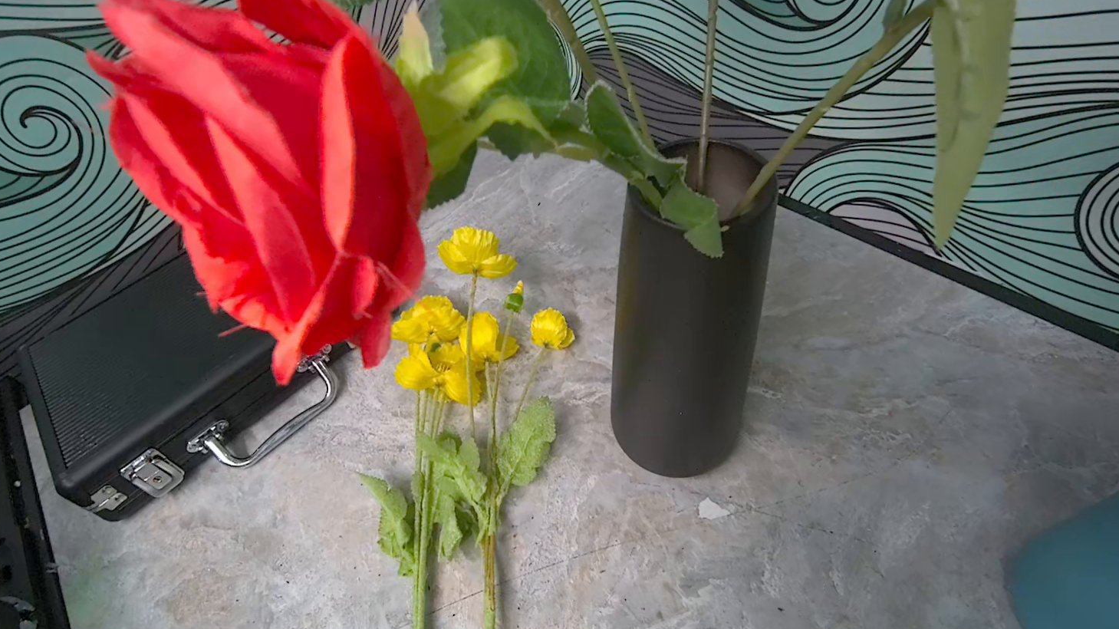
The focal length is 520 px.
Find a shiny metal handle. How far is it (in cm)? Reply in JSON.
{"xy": [206, 441], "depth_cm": 43.4}
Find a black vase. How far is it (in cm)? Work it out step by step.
Position in the image: (687, 313)
Opposite edges: (615, 317), (756, 331)
Apparent size = √((756 - 615)² + (331 - 317)²) = 142 px
Actual size ≈ 8.1 cm
Depth = focal length · actual size / apparent size = 520 · 8.1 / 142 = 29.7 cm
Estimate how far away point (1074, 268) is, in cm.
43.1
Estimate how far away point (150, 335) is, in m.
0.47
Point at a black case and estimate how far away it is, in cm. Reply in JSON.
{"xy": [150, 370], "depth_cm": 43.9}
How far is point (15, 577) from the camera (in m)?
0.40
